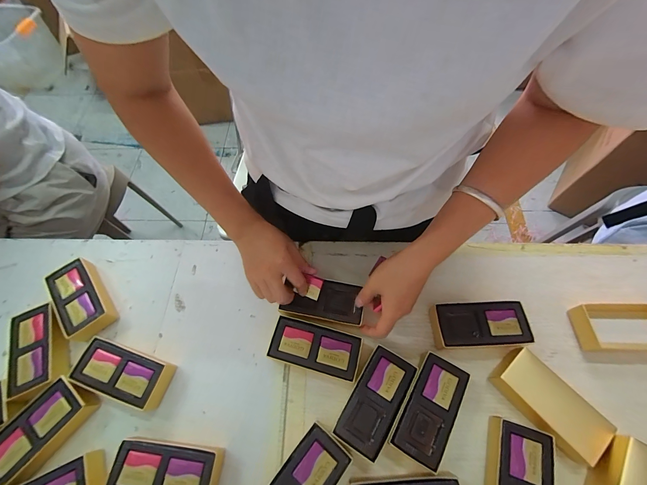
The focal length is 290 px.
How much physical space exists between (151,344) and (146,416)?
3.47 inches

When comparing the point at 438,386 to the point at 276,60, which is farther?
the point at 438,386

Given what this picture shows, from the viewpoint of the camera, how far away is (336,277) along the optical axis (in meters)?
0.452

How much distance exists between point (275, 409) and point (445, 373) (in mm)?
215

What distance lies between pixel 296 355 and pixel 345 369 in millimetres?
63

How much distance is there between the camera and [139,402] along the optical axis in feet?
1.162

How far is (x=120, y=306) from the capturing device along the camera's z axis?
44.0 cm

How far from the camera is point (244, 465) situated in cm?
34.6

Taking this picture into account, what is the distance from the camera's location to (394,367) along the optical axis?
0.357m

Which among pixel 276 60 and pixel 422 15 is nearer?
pixel 422 15

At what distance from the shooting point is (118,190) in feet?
3.088

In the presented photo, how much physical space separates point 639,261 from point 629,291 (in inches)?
2.15

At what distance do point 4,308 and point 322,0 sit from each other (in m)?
0.617

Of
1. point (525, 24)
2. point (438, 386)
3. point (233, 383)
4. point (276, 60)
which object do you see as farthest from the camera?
point (233, 383)

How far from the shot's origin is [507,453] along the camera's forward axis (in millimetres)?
314

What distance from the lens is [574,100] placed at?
0.719 ft

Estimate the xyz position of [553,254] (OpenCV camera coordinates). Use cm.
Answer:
(35.4, 1.8, 45.0)

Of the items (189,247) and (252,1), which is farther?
(189,247)

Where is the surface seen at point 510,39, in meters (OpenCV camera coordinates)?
(0.100, -0.109, 0.157)

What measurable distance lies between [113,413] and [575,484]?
55.6 cm

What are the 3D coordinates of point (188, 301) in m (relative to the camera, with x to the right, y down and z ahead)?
(-0.203, 0.089, 0.440)

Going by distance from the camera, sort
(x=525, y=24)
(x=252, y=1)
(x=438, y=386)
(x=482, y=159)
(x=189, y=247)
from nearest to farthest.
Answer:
(x=525, y=24) < (x=252, y=1) < (x=482, y=159) < (x=438, y=386) < (x=189, y=247)

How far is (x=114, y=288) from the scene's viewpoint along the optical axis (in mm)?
452
